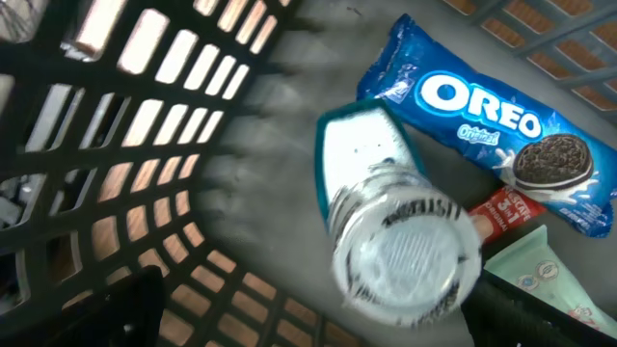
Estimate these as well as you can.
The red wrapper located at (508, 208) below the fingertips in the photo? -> no
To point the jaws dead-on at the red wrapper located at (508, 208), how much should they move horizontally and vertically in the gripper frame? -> 14.2 centimeters right / 4.8 centimeters down
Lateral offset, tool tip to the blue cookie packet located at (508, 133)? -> 12.9 centimeters right
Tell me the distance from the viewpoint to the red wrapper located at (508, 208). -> 22.2 centimeters
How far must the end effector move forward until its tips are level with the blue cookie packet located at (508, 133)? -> 12.3 centimeters
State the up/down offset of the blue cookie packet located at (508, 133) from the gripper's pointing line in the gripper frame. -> 0.7 centimeters up
